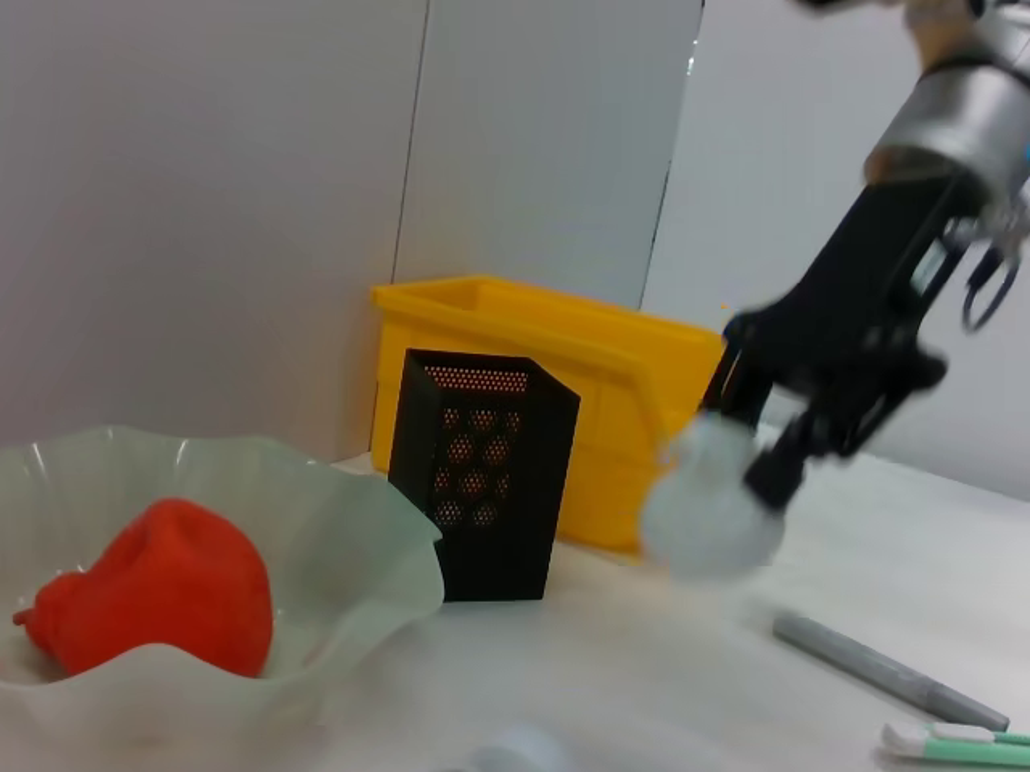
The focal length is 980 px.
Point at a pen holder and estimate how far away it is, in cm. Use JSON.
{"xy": [483, 475], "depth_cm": 46.7}
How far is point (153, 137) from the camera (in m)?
0.46
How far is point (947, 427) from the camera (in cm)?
87.4
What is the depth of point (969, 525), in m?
0.73
